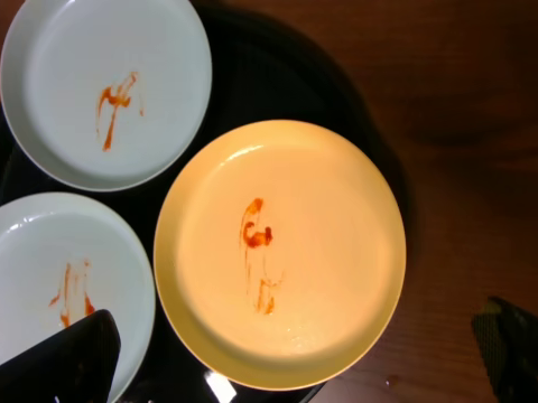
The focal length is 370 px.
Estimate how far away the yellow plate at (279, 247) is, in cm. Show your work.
True span ≈ 18.0 cm
Edges: (155, 255), (405, 255)
Span in pixels = 405 - 155 = 250 px
Distance = focal length × true span / span in pixels = 370 × 18.0 / 250 = 26.6 cm
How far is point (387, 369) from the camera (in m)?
0.258
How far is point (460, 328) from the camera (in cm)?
25.3
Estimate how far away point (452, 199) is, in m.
0.265
